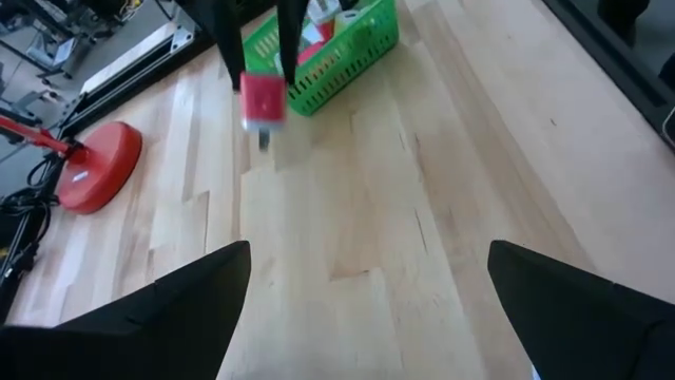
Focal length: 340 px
Q1. So how far away from us is point (463,51) in this picture?
A1. Approx. 0.295 meters.

Q2. So how far away from us is point (199,179) in this picture?
A2. Approx. 0.393 meters.

Q3. So how far away from us is point (546,165) in this picture?
A3. Approx. 0.221 meters.

Q4. So how far away from us is point (319,101) in this picture?
A4. Approx. 0.340 meters.

Q5. So how far away from us is point (193,110) in this picture?
A5. Approx. 0.469 meters.

Q6. So how far away from us is point (355,72) in this picture?
A6. Approx. 0.336 meters.

Q7. So is point (474,348) further from the camera than 0.3 meters, would you say?
A7. No.

